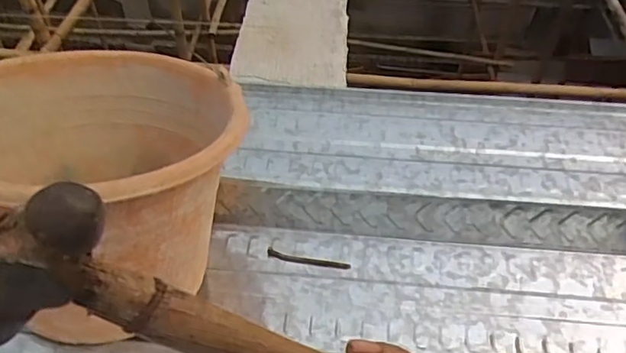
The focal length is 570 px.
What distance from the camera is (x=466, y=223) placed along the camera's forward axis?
64.0 cm

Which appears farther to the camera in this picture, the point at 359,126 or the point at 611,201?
the point at 359,126

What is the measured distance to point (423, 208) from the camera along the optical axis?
0.639 meters

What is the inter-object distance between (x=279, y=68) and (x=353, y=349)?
2.295 feet

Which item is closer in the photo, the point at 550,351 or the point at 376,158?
the point at 550,351

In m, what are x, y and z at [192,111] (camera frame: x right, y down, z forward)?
(-0.130, -0.070, 0.614)

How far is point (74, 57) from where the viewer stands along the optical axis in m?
0.604

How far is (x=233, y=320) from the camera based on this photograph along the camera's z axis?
203 mm

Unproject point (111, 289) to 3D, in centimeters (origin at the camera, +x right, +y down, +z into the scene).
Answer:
(-6.5, 3.6, 18.3)

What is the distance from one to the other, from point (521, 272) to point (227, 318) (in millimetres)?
495

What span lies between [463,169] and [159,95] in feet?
1.160

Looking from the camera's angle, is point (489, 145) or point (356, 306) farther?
point (489, 145)

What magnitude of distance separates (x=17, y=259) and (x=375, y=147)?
1.810 ft

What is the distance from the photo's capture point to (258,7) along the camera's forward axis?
1009 millimetres

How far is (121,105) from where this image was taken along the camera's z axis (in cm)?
62.6

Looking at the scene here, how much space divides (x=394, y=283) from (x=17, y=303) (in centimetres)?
47.3

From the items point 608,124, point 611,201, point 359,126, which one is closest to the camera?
point 611,201

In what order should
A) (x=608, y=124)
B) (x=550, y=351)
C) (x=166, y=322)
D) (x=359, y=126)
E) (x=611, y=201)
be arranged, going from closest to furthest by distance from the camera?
(x=166, y=322) → (x=550, y=351) → (x=611, y=201) → (x=359, y=126) → (x=608, y=124)

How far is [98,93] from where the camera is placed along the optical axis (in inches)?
24.50

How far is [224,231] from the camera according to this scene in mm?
657

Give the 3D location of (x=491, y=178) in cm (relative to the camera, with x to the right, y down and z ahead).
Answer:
(20.3, 0.2, 64.4)

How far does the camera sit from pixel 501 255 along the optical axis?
0.637 metres

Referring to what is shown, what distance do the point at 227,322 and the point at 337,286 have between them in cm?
41.7
